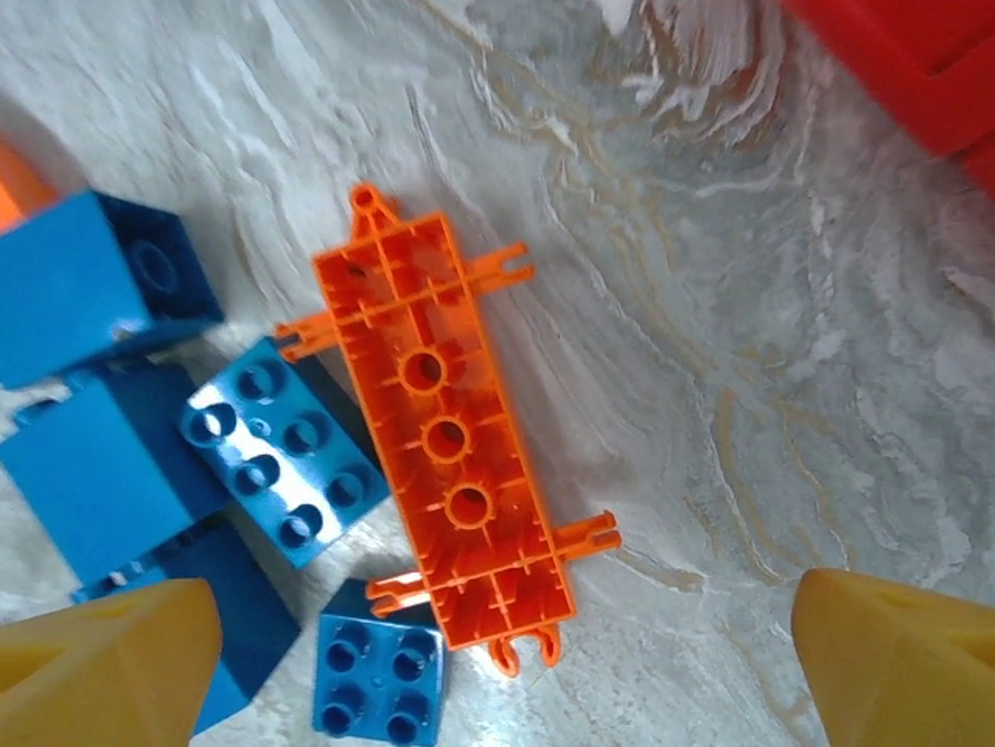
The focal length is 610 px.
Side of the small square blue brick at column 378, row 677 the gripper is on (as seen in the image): right
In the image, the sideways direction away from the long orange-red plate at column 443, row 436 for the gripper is right.
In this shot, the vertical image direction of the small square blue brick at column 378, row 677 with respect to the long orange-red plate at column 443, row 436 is down.
